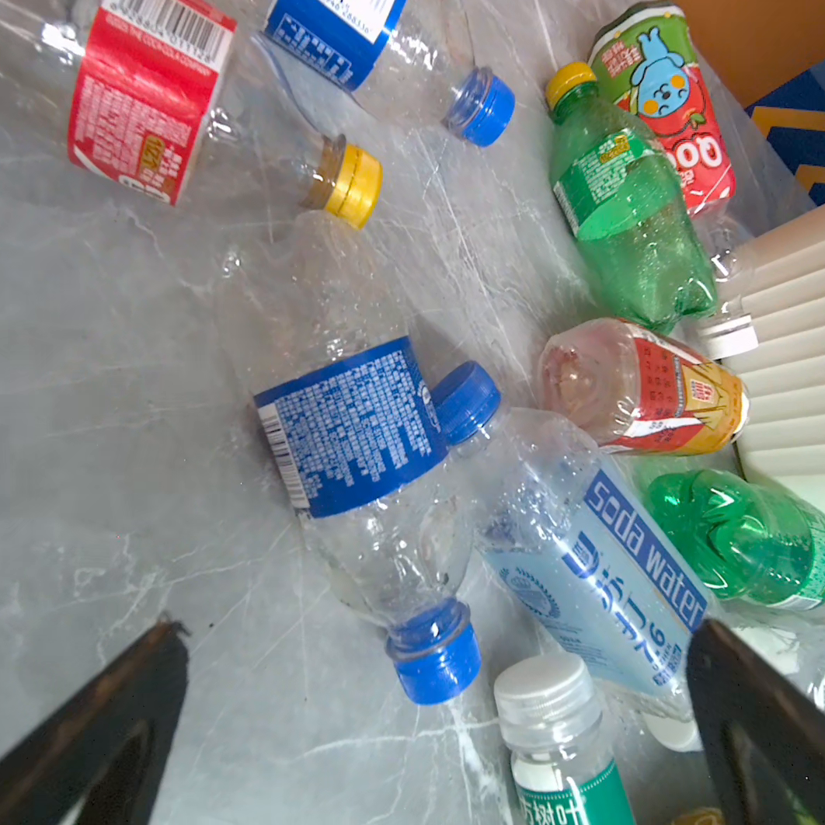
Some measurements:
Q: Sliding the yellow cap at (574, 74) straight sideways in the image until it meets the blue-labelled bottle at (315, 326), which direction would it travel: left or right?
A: Left
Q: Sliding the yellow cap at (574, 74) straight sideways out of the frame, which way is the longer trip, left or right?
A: Left
